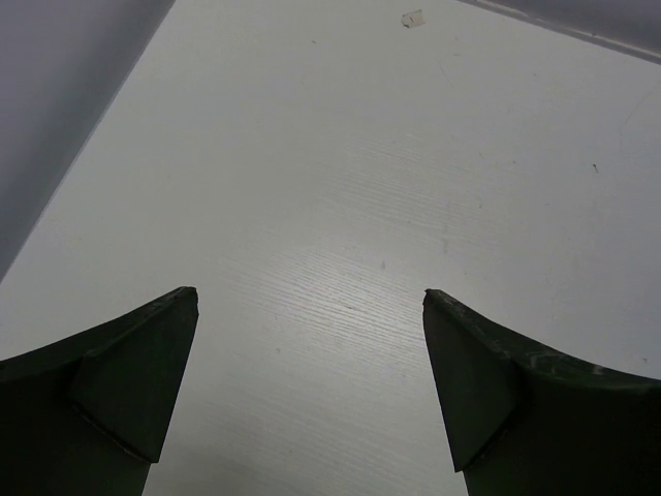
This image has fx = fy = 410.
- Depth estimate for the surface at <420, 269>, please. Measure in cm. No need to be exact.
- About 39 cm.
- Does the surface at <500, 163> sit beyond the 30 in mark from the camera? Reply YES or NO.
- NO.
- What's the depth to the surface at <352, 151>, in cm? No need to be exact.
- About 42 cm.
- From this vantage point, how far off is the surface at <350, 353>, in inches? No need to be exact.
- About 14 in.
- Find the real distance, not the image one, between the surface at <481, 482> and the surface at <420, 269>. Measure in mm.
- About 298 mm.
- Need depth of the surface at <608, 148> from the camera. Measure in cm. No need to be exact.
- About 44 cm.
